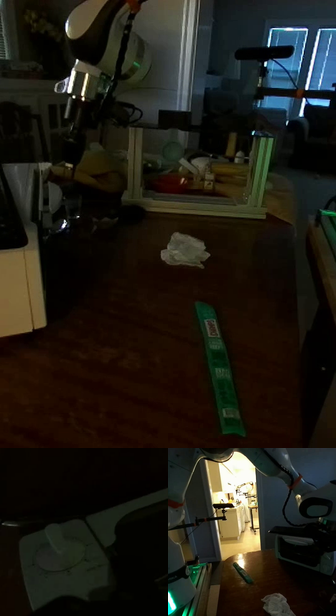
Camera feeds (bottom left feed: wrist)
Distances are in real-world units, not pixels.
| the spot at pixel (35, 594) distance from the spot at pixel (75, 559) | 4.1 cm |
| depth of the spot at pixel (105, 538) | 29.4 cm |
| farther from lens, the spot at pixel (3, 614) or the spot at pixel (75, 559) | the spot at pixel (3, 614) |
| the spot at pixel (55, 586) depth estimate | 26.0 cm |
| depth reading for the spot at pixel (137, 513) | 32.1 cm |
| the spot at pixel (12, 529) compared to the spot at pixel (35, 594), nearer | the spot at pixel (35, 594) |
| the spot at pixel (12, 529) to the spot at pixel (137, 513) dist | 11.2 cm |
